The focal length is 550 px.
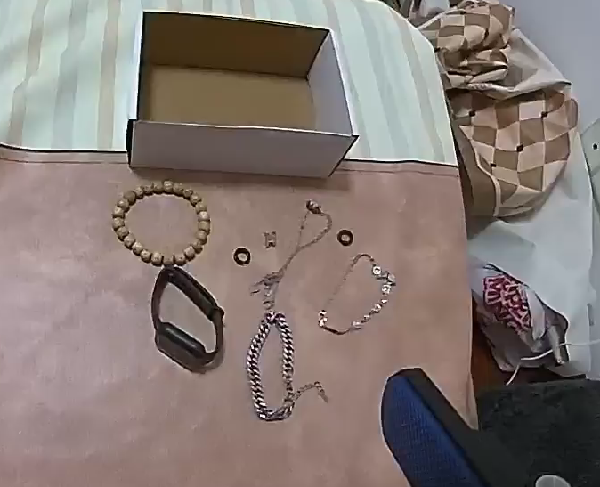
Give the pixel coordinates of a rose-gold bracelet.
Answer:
[360,295]

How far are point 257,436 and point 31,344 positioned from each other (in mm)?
180

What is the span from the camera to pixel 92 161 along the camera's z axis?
0.42 meters

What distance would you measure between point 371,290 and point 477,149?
21.24 inches

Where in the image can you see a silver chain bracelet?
(271,366)

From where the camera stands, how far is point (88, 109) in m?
0.44

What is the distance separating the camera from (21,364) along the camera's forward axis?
1.145 ft

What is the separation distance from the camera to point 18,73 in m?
0.43

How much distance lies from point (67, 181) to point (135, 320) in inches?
5.09

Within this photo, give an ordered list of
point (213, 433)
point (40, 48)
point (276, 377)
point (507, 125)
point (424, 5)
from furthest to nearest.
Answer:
point (424, 5) → point (507, 125) → point (40, 48) → point (276, 377) → point (213, 433)

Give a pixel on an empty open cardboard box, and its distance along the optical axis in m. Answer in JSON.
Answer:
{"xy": [240, 94], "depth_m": 0.495}

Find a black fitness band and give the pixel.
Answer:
[189,317]

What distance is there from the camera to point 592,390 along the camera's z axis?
41.7cm

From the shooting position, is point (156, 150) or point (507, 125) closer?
point (156, 150)

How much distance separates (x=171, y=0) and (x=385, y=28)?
0.24m

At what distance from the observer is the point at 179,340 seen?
1.284ft

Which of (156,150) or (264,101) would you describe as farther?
(264,101)

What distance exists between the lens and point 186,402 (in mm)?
379

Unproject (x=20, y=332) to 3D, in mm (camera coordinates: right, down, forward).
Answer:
(-200, 68, 357)

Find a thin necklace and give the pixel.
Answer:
(289, 250)

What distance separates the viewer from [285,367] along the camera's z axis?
1.349ft

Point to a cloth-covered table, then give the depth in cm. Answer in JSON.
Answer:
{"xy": [18, 321], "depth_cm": 35.9}

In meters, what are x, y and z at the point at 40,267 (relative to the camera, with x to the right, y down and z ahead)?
(-0.194, 0.020, 0.379)
